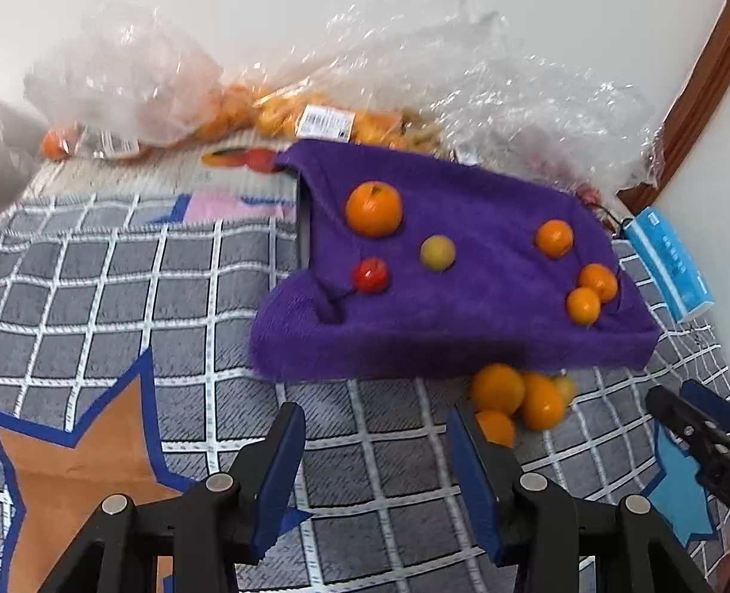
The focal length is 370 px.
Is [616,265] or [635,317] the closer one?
[635,317]

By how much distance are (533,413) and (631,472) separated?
12.3cm

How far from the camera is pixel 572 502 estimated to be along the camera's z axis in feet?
0.201

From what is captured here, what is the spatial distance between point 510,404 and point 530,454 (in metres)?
0.042

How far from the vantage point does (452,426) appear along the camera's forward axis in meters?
0.105

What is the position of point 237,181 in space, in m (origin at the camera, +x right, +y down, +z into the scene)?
(-0.111, -0.102, 0.297)

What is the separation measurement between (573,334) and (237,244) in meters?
0.246

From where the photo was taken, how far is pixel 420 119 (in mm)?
385

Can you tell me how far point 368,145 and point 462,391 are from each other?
229mm

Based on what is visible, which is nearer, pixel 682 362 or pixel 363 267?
pixel 363 267

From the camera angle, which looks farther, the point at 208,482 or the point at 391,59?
the point at 391,59

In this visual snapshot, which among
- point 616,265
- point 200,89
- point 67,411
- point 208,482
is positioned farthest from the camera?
point 616,265

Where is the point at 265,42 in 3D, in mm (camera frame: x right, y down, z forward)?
(-115, -295, 339)

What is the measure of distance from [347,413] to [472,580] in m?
0.117

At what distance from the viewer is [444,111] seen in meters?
0.366

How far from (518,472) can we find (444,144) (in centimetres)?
35.8

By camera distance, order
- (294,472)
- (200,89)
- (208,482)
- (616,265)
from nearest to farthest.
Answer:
(208,482) → (294,472) → (200,89) → (616,265)

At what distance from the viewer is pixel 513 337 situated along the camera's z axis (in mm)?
214

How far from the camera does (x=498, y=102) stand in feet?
1.131

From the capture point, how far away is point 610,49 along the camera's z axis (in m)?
0.375

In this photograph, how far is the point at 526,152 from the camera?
367 mm

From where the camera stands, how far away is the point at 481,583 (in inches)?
5.52

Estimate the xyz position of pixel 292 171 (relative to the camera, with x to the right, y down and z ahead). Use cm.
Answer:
(-6.8, -11.7, 32.4)
